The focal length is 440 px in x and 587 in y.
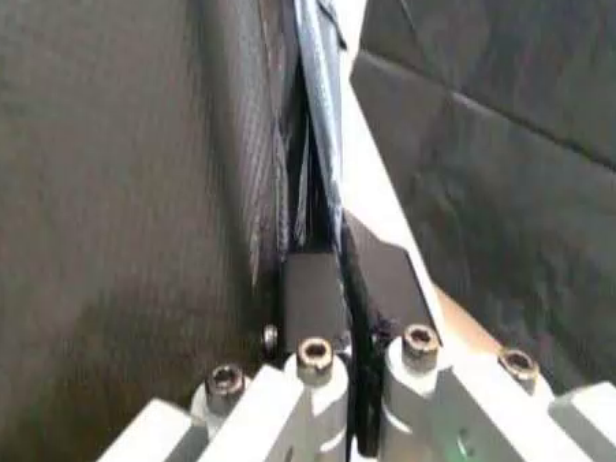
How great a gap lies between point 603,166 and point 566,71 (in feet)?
0.166

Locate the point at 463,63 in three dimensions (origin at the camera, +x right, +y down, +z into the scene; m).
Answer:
(0.118, -0.095, 0.340)

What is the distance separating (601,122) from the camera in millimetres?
279

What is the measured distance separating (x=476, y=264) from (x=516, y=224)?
41 millimetres

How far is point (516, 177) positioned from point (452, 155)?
5.1cm

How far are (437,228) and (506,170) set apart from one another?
6.7 centimetres

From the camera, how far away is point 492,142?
33.1 centimetres

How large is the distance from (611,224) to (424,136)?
0.141 meters

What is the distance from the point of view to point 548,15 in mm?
294

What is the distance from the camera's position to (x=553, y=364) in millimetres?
315

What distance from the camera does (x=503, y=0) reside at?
31.4 cm

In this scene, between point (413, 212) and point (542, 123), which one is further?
point (413, 212)

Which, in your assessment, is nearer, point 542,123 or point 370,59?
point 542,123

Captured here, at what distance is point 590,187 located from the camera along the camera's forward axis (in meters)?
0.287

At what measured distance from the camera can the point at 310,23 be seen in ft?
0.421

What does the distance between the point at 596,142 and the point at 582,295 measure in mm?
75

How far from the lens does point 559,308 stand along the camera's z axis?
308 millimetres

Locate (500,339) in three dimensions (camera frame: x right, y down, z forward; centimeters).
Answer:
(14.8, 6.3, 34.5)

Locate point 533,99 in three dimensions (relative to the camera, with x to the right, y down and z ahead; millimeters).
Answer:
(153, -67, 306)

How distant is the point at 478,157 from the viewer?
340 mm
